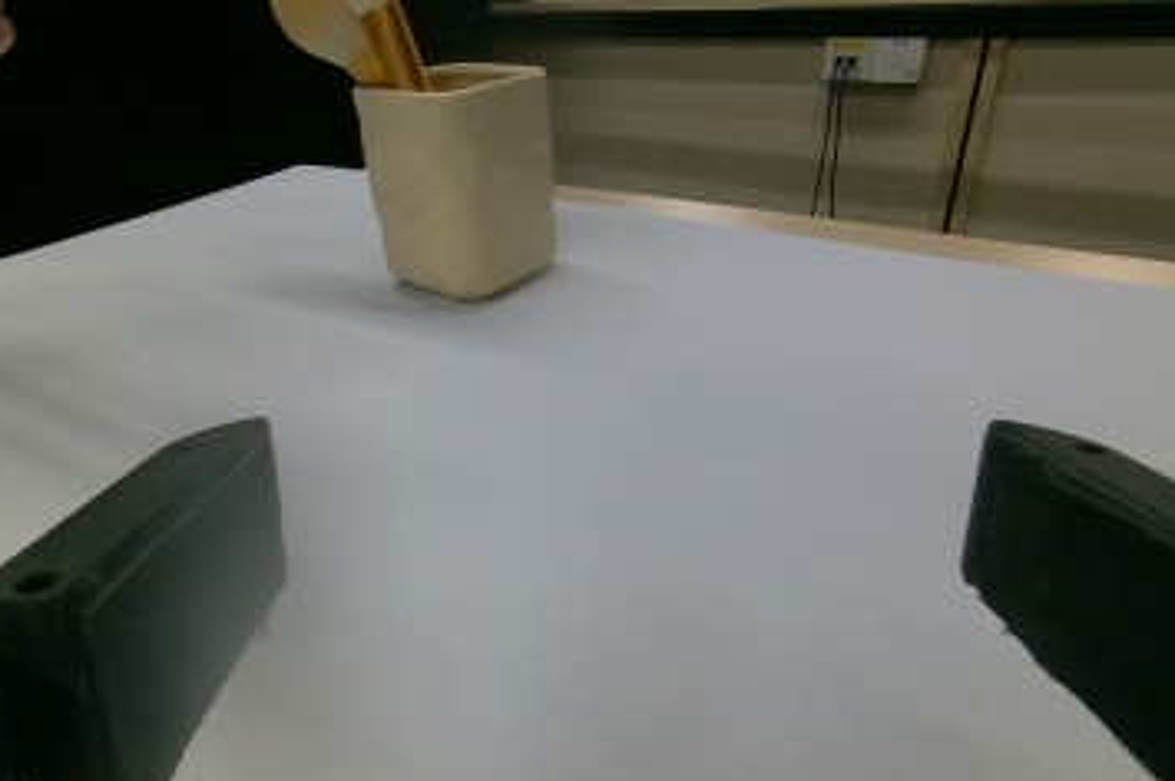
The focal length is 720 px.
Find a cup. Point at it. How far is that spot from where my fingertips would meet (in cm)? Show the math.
Where the fingertips would meet: at (614, 438), depth ≈ 11.2 cm
Cup: at (458, 140), depth ≈ 34.2 cm
Ahead = object depth - fingertip depth = 34.2 - 11.2 = 23.0 cm
Right of the fingertips ≈ -5.6 cm
Down from the fingertips ≈ -12.8 cm
Straight-line distance = √(ahead² + right² + down²) = √(23.0² + (-5.6)² + (-12.8)²) = 26.9 cm
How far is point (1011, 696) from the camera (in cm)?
17.4
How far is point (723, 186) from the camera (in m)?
1.553
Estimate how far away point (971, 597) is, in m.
0.200
